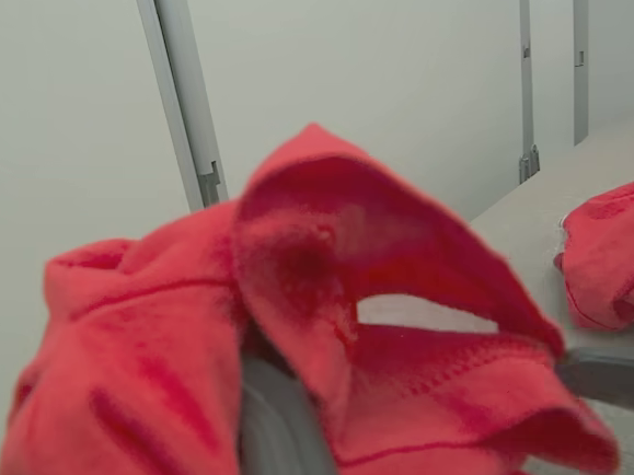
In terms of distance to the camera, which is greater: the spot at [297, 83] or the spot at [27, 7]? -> The spot at [297, 83]
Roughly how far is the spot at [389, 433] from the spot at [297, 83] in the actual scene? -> Roughly 32.7 in
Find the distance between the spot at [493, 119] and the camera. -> Roughly 57.6 in
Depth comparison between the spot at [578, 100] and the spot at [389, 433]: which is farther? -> The spot at [578, 100]
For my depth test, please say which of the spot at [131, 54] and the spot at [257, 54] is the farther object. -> The spot at [257, 54]
